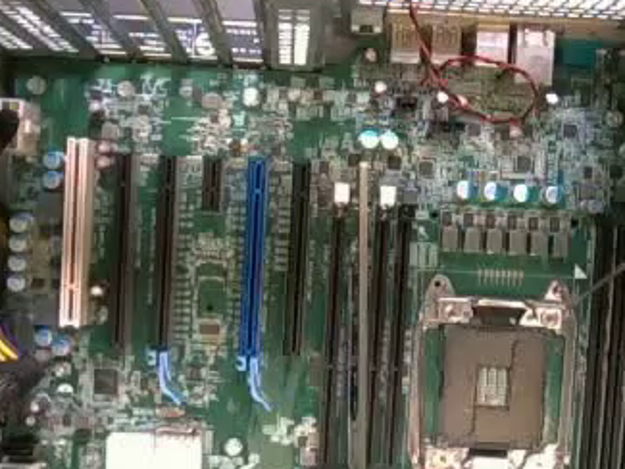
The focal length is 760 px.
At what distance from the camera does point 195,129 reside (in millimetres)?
352

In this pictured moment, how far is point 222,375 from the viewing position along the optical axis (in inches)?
13.82

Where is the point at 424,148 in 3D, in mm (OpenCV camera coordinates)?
(52, -39, 356)

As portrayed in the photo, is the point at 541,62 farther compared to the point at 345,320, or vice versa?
the point at 345,320

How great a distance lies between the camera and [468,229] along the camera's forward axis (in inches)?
13.90

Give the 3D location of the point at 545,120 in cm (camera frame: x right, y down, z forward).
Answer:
(10.8, -5.3, 35.8)

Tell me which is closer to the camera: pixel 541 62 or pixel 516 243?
pixel 541 62

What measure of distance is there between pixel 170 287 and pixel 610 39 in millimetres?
226

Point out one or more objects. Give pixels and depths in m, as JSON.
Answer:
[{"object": "square processor socket", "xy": [491, 379], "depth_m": 0.354}]

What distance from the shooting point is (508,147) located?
14.05 inches

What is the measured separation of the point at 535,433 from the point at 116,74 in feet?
0.85

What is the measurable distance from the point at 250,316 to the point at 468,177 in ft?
0.39

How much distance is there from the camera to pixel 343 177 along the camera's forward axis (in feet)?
1.16

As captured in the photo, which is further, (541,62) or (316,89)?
(316,89)

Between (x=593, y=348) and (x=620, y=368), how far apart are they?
0.64 inches

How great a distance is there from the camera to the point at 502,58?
328mm

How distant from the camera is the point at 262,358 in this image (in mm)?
352

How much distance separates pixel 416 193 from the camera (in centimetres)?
35.1
